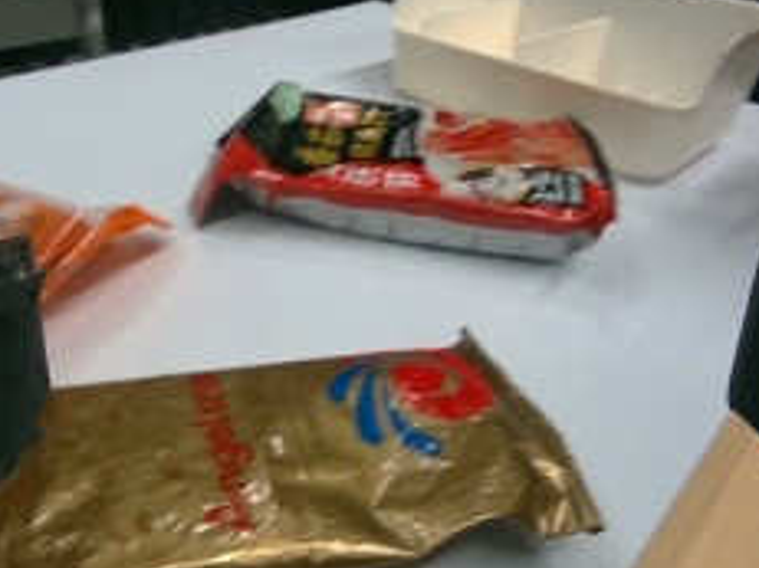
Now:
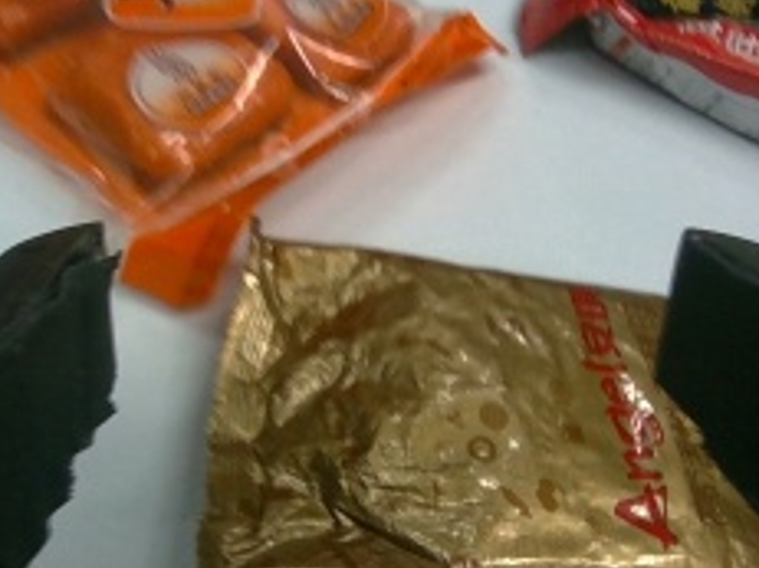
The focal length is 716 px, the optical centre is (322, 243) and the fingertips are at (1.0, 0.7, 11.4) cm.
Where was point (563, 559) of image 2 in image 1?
out of view
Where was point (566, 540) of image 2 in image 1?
[156, 552]
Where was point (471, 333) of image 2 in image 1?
[97, 426]
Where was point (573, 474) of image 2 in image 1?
[168, 502]
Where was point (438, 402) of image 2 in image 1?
[57, 483]
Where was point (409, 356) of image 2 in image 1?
[40, 457]
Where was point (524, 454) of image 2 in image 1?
[126, 500]
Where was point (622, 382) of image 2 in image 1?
[225, 428]
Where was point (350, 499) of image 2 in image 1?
out of view
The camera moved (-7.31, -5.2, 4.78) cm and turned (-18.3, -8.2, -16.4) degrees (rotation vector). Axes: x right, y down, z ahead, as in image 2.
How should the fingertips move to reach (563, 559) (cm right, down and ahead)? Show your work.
Same point in image 1: out of view, so can't triangulate
Depth by eye ≈ 13.9 cm
Right of the camera = (x − centre x) × depth / focal length = (563 − 322) × 13.9 / 716 = 4.7 cm
Down from the camera = (y − centre y) × depth / focal length = (559 − 243) × 13.9 / 716 = 6.1 cm
From the fingertips = (right, down, depth) − fingertips = (4.7, 6.1, 13.9) − (1.0, 0.7, 11.4) = (3.7, 5.4, 2.5) cm
Between the fingers? no
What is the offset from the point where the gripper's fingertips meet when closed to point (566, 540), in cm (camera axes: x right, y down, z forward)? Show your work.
Same point in image 1: (156, 552)
Lens distortion: small
Corrected for the turn = (156, 552) rotated by (18.3, 8.2, 16.4) degrees = (227, 266)
Disparity in x = 227 − 566 = -339 px
Pixels from centre = 227 − 322 = -95 px
Depth = (focal length × move right − pixels from centre × move ahead) / disparity = (716 × (-7.31) − (-95) × 4.78) / (-339) = (-5233.96 − (-454.1)) / (-339) = -4779.86 / (-339) = 14.1 cm
Right of the camera = (x − centre x) × depth / focal length = (566 − 322) × 14.1 / 716 = 4.8 cm
Down from the camera = (y − centre y) × depth / focal length = (540 − 243) × 14.1 / 716 = 5.8 cm
From the fingertips = (right, down, depth) − fingertips = (4.8, 5.8, 14.1) − (1.0, 0.7, 11.4) = (3.8, 5.1, 2.7) cm
Between the fingers? no
